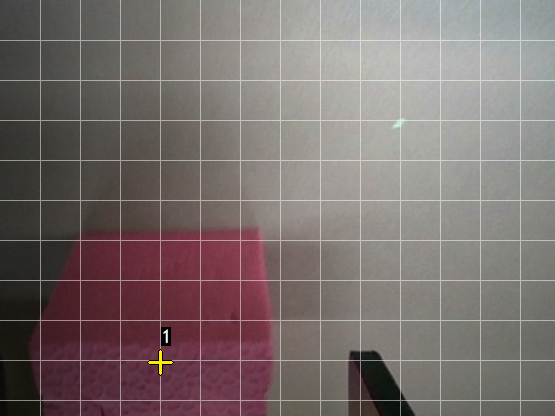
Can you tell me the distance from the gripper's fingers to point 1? 2.9 cm
